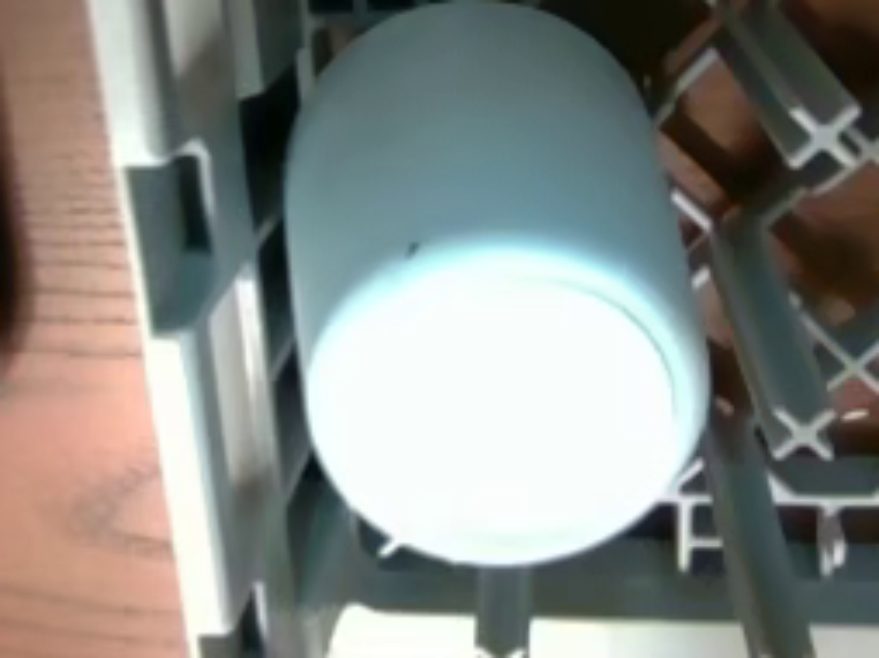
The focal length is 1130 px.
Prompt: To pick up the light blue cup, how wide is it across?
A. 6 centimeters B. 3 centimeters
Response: A

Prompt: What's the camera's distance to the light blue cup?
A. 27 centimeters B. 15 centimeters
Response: B

